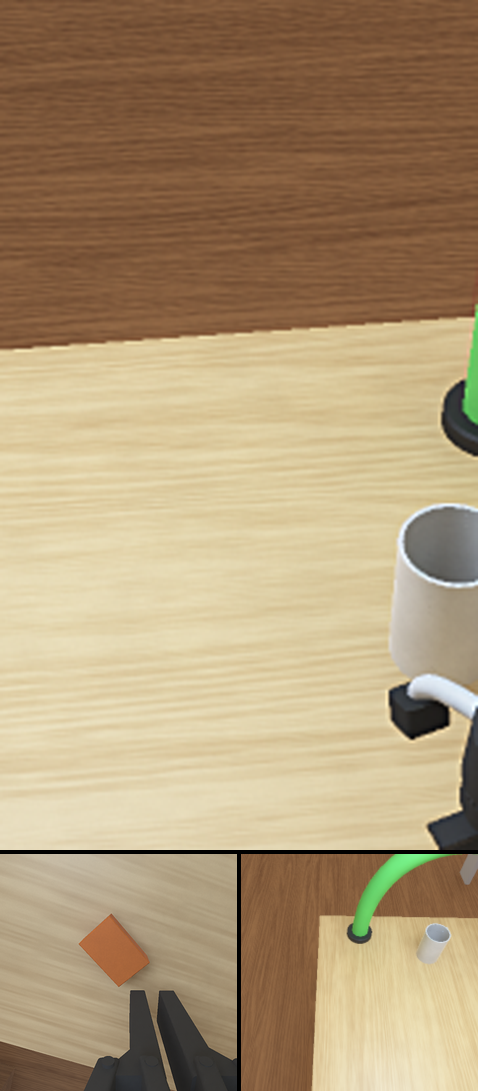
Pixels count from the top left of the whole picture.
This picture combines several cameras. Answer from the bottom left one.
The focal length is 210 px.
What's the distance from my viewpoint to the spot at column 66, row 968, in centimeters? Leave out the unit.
15.3

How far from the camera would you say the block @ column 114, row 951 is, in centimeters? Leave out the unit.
12.9

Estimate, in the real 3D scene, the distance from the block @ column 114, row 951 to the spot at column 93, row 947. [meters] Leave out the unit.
0.013

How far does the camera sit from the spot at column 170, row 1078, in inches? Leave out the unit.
7.3

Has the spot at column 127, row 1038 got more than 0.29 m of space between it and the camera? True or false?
false

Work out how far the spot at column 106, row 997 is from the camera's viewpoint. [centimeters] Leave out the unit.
16.0

